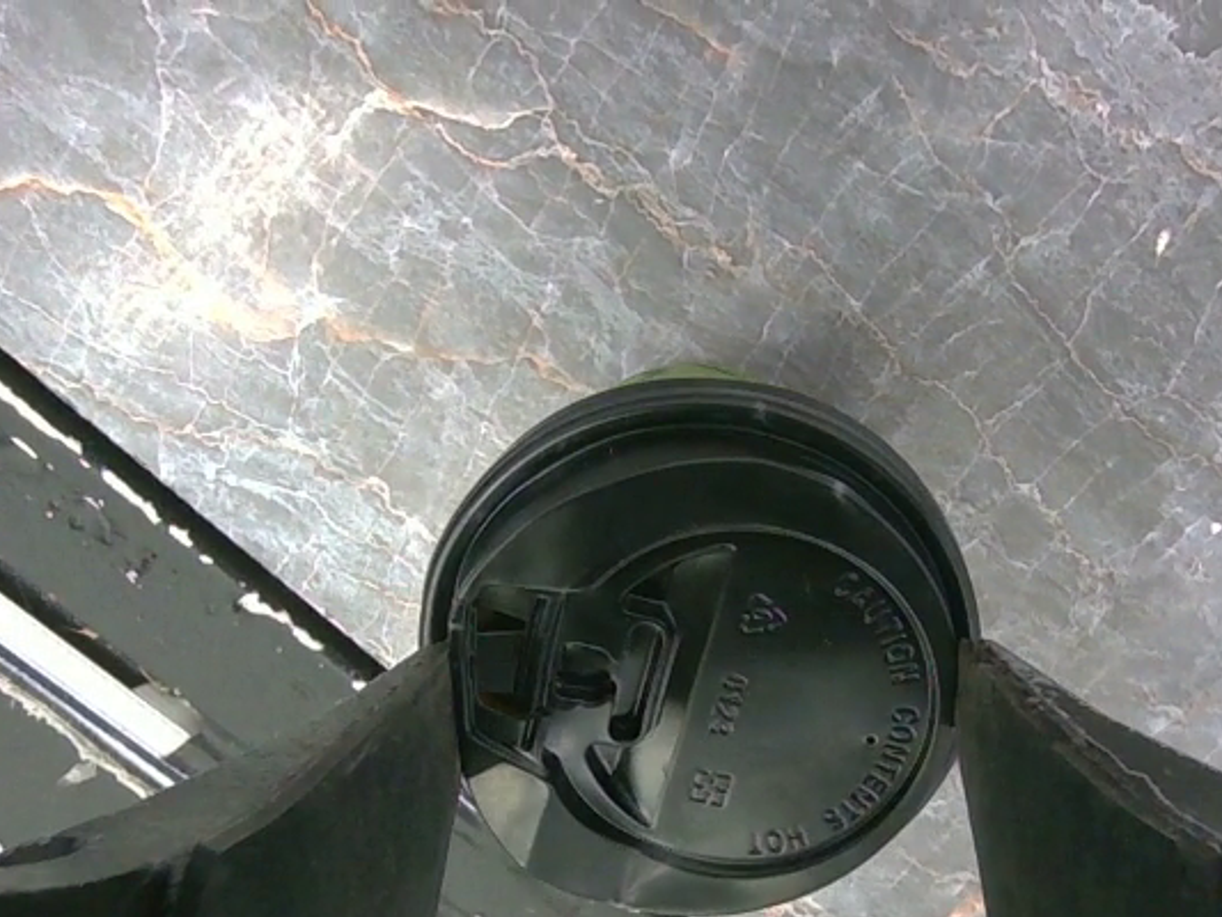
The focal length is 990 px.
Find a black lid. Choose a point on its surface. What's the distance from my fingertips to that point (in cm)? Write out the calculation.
Where the fingertips would meet: pixel (711, 665), depth ~ 15.0 cm
Black lid: pixel (702, 613), depth ~ 14.6 cm
Forward = object depth - fingertip depth = 14.6 - 15.0 = -0.4 cm
Right of the fingertips ~ -0.1 cm
Down from the fingertips ~ -0.8 cm
Straight-line distance = sqrt(forward**2 + right**2 + down**2) = sqrt((-0.4)**2 + (-0.1)**2 + (-0.8)**2) = 0.9 cm
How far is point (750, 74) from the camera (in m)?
0.225
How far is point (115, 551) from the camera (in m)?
0.257
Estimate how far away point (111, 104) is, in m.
0.220
